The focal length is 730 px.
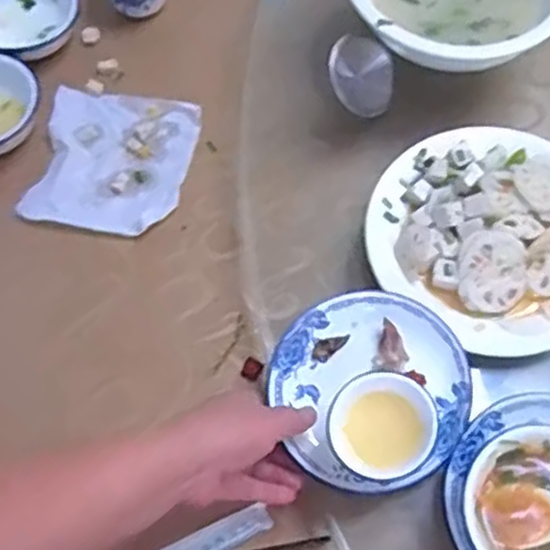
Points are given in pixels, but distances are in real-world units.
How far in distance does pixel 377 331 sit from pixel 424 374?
0.051 m

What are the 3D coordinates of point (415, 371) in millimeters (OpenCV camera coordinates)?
(111, 76, 570)

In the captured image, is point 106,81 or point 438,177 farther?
point 106,81

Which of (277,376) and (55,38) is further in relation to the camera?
(55,38)

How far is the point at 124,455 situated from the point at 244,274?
0.938 ft

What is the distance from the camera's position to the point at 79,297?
26.86 inches

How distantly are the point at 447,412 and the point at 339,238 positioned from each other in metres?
0.206

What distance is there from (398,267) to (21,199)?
1.175 ft

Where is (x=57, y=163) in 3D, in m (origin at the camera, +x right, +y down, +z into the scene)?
(-0.204, -0.106, 0.735)

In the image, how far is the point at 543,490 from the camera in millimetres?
504

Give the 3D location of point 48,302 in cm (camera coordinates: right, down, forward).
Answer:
(-19.8, 2.5, 67.9)

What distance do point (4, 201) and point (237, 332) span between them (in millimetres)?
254

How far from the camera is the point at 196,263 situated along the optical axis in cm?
69.0

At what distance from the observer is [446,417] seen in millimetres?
549

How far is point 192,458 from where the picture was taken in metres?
0.454

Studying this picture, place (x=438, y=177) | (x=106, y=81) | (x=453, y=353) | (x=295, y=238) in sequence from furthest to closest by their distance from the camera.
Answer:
(x=106, y=81), (x=295, y=238), (x=438, y=177), (x=453, y=353)

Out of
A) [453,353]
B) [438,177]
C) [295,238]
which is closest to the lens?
[453,353]

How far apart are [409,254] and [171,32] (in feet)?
1.377

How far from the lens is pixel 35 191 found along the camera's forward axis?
2.363 feet

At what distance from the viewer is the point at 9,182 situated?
2.396 feet

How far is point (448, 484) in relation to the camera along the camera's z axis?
52.7 centimetres

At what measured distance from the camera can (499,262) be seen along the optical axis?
589mm

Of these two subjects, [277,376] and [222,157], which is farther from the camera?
[222,157]
